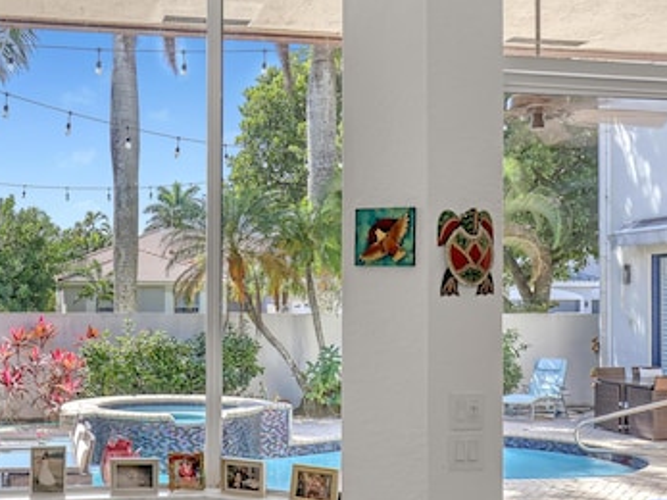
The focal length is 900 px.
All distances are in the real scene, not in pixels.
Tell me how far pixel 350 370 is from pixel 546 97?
1.21 metres

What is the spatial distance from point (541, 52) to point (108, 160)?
5.45 ft

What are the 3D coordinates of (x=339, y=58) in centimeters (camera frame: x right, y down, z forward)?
(2, -72, 342)

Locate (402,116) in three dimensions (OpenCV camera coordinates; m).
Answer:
(0.23, -0.45, 3.12)

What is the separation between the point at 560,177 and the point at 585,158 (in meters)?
0.12

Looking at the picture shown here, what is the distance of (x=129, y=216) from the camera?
11.4 feet

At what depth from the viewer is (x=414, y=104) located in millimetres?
3097

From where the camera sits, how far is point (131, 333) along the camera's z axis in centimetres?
345

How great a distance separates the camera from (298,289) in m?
3.43

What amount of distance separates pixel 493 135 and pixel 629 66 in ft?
2.19

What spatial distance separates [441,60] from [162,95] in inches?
44.0

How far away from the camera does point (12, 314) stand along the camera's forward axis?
131 inches

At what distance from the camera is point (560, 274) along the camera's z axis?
3.35m

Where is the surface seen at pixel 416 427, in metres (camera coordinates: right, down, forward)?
(0.27, 0.59, 3.04)

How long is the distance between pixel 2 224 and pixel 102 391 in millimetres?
756

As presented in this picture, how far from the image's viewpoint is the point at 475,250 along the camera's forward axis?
10.1ft

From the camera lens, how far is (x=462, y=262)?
306 cm

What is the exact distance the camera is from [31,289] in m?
3.35
